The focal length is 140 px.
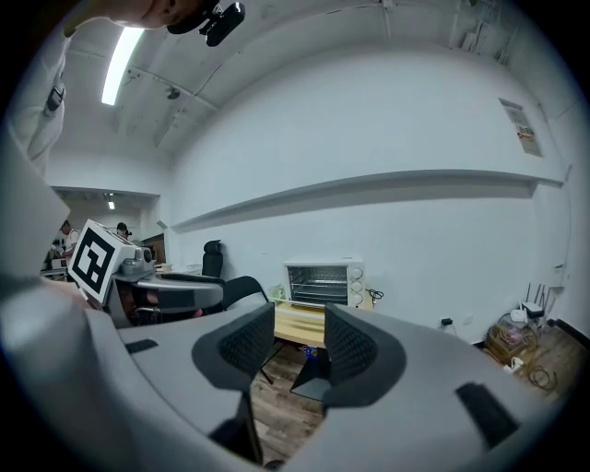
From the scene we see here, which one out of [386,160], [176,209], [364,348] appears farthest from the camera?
[176,209]

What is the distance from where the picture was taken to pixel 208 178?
1.548m

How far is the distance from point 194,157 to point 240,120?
1099mm

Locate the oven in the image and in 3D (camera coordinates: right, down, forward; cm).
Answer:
[324, 284], at (17.1, 32.7, 90.6)

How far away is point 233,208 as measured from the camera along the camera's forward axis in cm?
148.4

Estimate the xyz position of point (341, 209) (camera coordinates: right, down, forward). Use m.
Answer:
(0.331, -0.204, 1.039)

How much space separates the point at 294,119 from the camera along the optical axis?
1.000 meters

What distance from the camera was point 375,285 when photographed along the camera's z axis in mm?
939

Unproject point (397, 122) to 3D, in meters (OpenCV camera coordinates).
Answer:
(0.679, -0.782, 0.673)

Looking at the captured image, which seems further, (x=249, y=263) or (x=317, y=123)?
(x=249, y=263)

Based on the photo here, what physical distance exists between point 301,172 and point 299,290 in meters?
0.824

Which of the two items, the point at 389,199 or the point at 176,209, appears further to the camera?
the point at 176,209

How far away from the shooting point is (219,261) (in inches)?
57.36

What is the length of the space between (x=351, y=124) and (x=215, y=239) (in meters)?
1.984

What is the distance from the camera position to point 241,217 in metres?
1.500

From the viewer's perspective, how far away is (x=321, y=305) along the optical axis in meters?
0.693

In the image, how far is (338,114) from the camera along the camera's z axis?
0.842 m

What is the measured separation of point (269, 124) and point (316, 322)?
160.7 centimetres
